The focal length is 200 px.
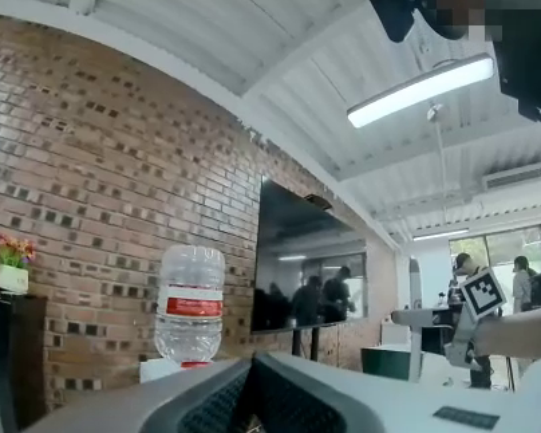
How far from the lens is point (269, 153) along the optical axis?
5.938 ft

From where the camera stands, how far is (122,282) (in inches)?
29.10

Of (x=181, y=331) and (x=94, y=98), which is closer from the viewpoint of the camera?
(x=181, y=331)

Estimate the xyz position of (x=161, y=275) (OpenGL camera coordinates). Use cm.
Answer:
(-40.8, -21.1, -66.9)

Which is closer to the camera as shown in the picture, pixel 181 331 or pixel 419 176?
pixel 181 331

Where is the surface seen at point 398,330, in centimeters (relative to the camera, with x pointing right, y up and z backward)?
(242.7, -201.6, -305.3)

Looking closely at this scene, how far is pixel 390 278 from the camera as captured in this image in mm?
4293

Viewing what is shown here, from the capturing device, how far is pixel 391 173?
296.8 centimetres

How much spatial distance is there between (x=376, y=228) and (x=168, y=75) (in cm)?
416.8

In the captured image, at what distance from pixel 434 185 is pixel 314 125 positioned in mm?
2531

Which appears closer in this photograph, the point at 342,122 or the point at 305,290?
the point at 305,290

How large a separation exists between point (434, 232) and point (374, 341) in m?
3.52

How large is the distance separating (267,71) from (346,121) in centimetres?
111.4

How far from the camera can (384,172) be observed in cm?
294.6

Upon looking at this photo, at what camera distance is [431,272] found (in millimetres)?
4377

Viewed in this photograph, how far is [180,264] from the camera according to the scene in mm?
657

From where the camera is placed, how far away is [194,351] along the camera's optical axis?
0.56 metres

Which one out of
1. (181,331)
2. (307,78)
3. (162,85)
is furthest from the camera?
(307,78)

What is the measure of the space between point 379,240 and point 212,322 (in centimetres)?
429.5

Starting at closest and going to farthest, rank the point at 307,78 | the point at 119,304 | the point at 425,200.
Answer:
the point at 119,304 → the point at 307,78 → the point at 425,200

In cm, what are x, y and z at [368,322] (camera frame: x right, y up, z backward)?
(159.7, -162.5, -276.8)

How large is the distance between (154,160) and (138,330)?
880 mm

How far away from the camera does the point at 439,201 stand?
342.0cm
